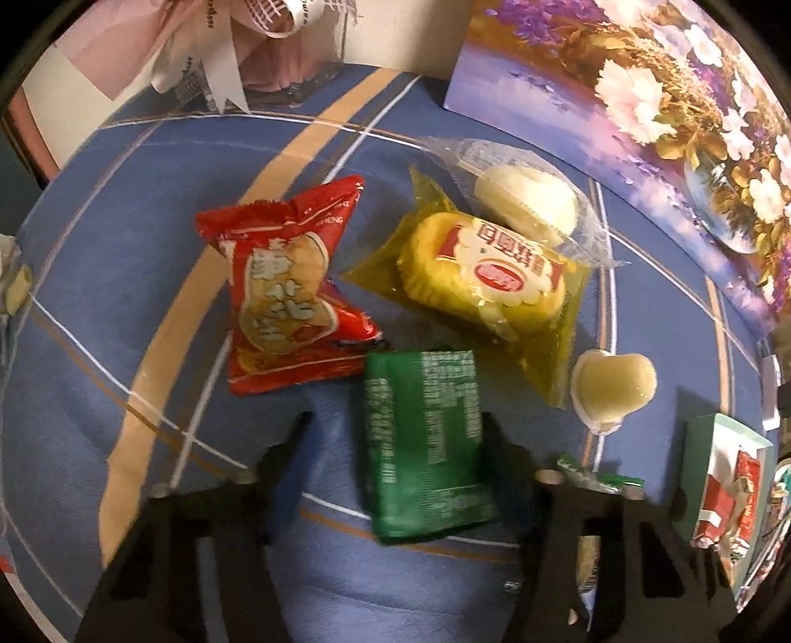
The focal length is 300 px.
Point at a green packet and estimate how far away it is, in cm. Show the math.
Location: (424, 440)
Edges: (367, 449), (482, 437)
Span in the image = sqrt((482 - 367)^2 + (449 - 437)^2) = 116 px
Physical span ≈ 4.1 cm
Distance from the camera = focal length * physical span / span in the image = 300 * 4.1 / 116 = 10.6 cm
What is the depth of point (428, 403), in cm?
10.7
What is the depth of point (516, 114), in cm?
19.2
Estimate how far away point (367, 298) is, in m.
0.142
